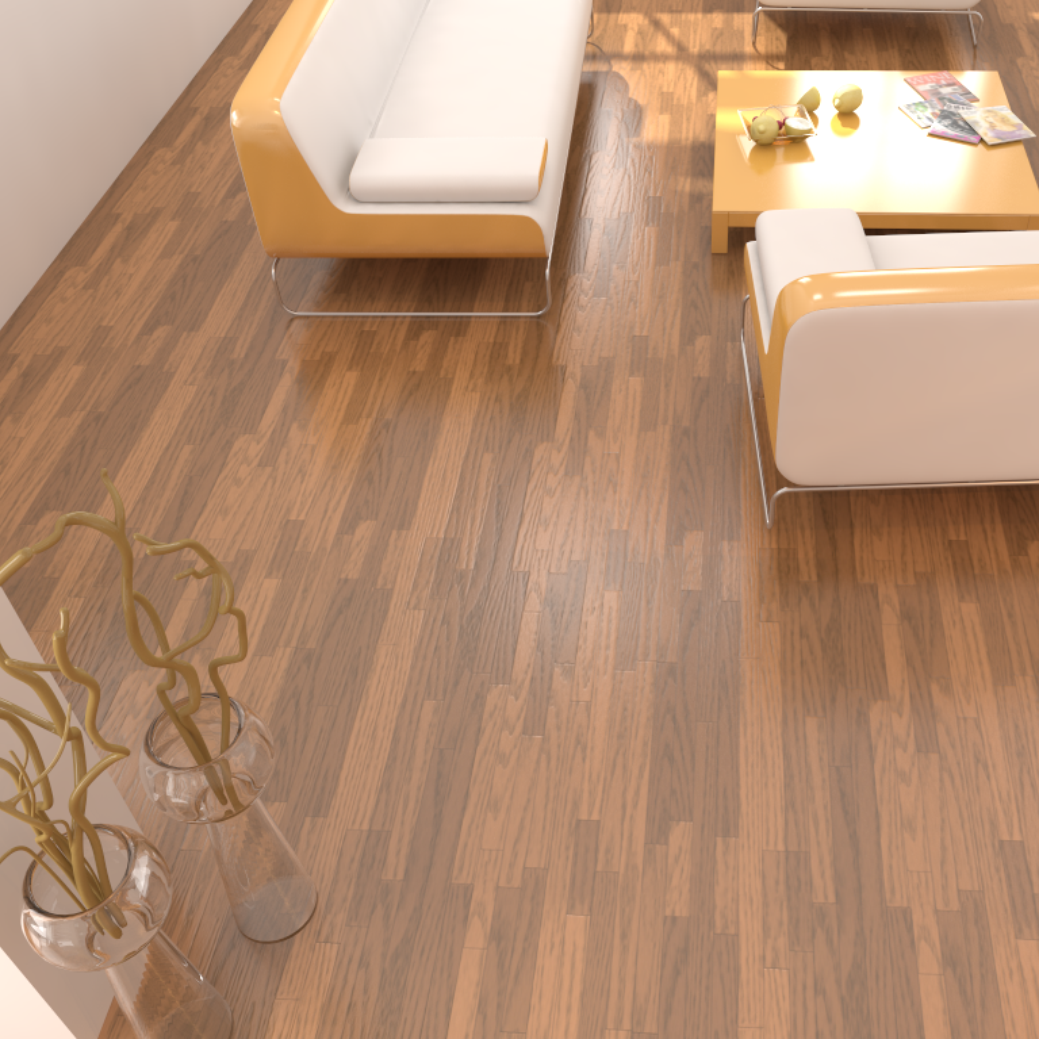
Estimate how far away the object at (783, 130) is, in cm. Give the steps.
Edges: (742, 126), (814, 123)
Actual span ≈ 23.9 cm
Apparent span = √((814 - 742)² + (126 - 123)²) = 72 px
Focal length ≈ 1200 px
Distance from the camera = focal length × actual span / apparent span = 1200 × 23.9 / 72 = 398.3 cm
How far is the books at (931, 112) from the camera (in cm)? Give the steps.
Edges: (898, 107), (959, 107)
Actual span ≈ 20.7 cm
Apparent span = 959 - 898 = 61 px
Distance from the camera = focal length × actual span / apparent span = 1200 × 20.7 / 61 = 407.2 cm
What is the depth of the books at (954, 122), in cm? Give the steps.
Edges: (928, 129), (981, 140)
Actual span ≈ 17.9 cm
Apparent span = √((981 - 928)² + (140 - 129)²) = 54 px
Distance from the camera = focal length × actual span / apparent span = 1200 × 17.9 / 54 = 397.8 cm
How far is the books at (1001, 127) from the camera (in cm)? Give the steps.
Edges: (958, 111), (1035, 136)
Actual span ≈ 27.0 cm
Apparent span = √((1035 - 958)² + (136 - 111)²) = 81 px
Distance from the camera = focal length × actual span / apparent span = 1200 × 27.0 / 81 = 400.0 cm
